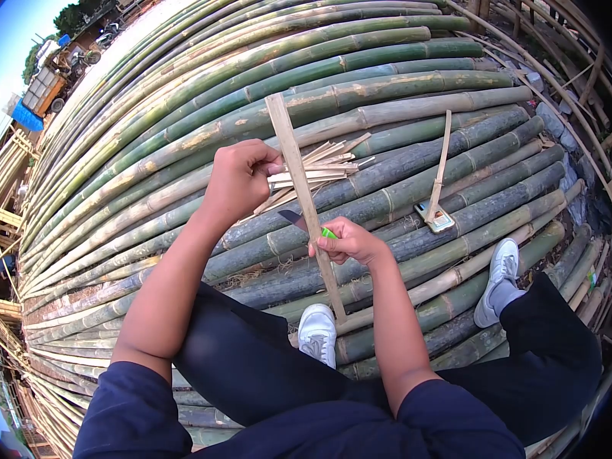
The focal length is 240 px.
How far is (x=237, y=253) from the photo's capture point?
0.677 m

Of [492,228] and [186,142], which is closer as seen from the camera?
[492,228]

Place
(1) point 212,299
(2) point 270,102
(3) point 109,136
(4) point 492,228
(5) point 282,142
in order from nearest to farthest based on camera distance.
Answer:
1. (2) point 270,102
2. (5) point 282,142
3. (1) point 212,299
4. (4) point 492,228
5. (3) point 109,136

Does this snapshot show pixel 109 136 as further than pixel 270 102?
Yes

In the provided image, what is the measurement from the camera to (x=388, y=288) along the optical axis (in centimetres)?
37.9

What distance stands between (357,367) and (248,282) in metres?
0.452

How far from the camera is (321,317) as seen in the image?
599 mm

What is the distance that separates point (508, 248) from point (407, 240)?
355 mm

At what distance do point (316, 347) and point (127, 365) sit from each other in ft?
1.514

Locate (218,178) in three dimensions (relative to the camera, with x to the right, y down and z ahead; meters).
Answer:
(-0.102, -0.060, 0.258)

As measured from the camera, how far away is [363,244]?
1.220 ft

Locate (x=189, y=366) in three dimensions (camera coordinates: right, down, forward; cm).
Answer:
(-19.0, 23.4, 31.0)

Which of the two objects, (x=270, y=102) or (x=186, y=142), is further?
(x=186, y=142)

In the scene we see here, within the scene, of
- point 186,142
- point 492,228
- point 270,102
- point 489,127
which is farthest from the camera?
point 186,142

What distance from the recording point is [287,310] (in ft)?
2.161

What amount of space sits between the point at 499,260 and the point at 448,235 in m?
0.198

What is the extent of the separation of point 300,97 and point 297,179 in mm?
586

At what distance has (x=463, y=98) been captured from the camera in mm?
668

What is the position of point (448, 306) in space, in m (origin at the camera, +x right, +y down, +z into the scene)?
(0.423, 0.226, 0.573)

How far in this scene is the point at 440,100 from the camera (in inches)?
27.15

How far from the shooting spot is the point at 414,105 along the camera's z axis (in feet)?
2.346

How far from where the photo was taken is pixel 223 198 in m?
0.263

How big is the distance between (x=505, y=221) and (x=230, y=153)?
30.88 inches
